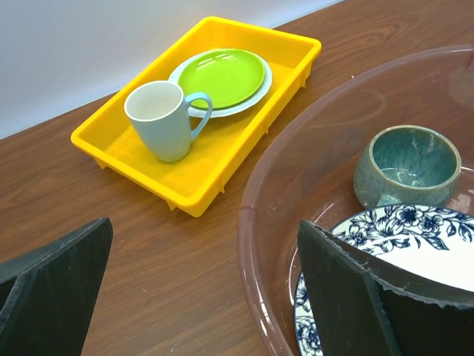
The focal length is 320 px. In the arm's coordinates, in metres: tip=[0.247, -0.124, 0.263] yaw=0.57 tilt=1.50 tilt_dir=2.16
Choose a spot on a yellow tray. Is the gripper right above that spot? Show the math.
Yellow tray: at (188, 184)
Where the gripper would land: (248, 337)
Offset right in the image ~ -0.076 m
Offset up in the image ~ 0.206 m
Image right, in the arm's axes = (cos(yaw), sin(yaw)) = (cos(0.57), sin(0.57)) = (0.842, 0.540)
Image up, in the arm's axes = (-sin(yaw), cos(yaw)) = (-0.540, 0.842)
Move = offset right * image right + offset up * image up = -0.076 * (0.842, 0.540) + 0.206 * (-0.540, 0.842) = (-0.175, 0.132) m
New position = tip + move = (0.247, -0.124) + (-0.175, 0.132) = (0.072, 0.008) m
Distance to move = sqrt((-0.175)**2 + 0.132**2) = 0.219 m
Lined up (within 0.02 m)? 0.219 >= 0.02, so no
